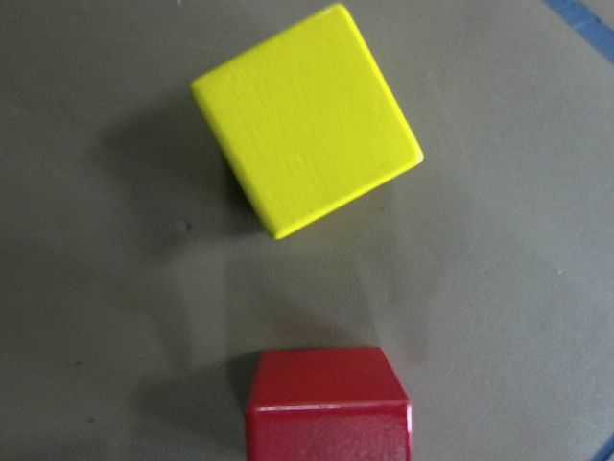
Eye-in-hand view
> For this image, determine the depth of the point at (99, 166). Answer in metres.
0.172
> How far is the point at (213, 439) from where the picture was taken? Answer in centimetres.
18.2
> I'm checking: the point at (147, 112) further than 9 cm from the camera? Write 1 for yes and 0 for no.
1
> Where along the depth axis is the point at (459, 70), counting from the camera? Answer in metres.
0.173
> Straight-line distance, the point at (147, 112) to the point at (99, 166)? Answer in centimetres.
2.8
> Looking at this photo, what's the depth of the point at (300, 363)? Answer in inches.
6.5
